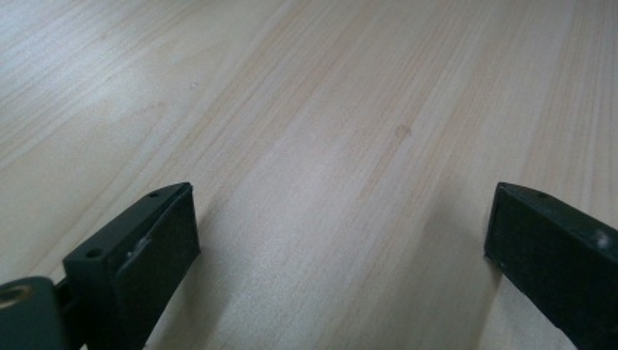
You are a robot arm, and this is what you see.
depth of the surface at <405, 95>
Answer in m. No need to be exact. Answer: 0.13 m
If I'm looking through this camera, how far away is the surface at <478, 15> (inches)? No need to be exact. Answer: 6 in
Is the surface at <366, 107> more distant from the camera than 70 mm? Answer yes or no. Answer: Yes
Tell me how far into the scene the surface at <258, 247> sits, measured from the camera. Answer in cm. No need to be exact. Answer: 10 cm
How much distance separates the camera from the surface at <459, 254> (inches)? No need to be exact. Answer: 4 in
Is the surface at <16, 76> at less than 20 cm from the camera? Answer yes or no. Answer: Yes
